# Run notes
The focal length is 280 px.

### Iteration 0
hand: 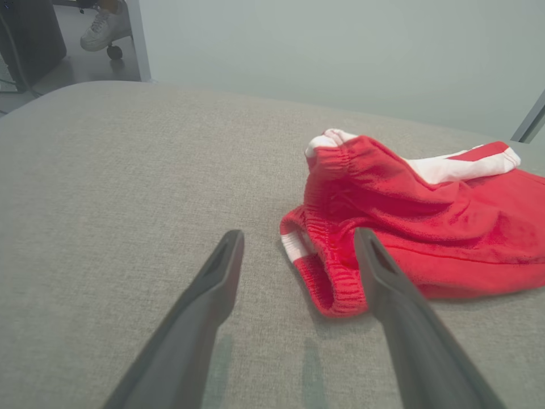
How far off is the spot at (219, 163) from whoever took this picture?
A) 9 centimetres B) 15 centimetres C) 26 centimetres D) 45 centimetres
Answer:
C) 26 centimetres
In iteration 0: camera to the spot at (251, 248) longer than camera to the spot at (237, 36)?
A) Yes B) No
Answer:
B) No
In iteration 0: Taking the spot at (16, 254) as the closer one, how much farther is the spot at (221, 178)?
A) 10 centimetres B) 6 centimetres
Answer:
B) 6 centimetres

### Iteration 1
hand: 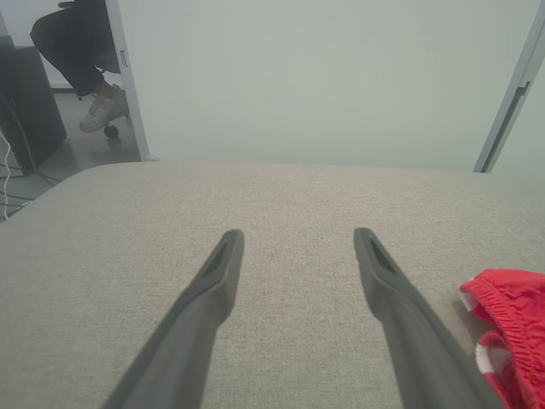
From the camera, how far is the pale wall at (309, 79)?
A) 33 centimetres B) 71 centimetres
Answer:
B) 71 centimetres
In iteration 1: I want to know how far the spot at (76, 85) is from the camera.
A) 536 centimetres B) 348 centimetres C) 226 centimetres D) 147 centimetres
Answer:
D) 147 centimetres
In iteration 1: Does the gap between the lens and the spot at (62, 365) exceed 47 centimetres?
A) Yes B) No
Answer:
B) No
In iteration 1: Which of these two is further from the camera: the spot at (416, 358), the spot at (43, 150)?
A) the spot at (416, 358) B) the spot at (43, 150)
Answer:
B) the spot at (43, 150)
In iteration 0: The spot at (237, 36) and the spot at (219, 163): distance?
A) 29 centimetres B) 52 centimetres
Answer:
B) 52 centimetres
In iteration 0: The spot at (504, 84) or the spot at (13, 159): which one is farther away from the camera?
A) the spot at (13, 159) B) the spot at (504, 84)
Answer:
B) the spot at (504, 84)
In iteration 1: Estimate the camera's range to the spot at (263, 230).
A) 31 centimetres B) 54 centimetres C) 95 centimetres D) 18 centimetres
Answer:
A) 31 centimetres
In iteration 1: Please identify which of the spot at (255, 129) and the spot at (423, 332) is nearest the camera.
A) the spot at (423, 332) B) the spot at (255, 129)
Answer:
A) the spot at (423, 332)
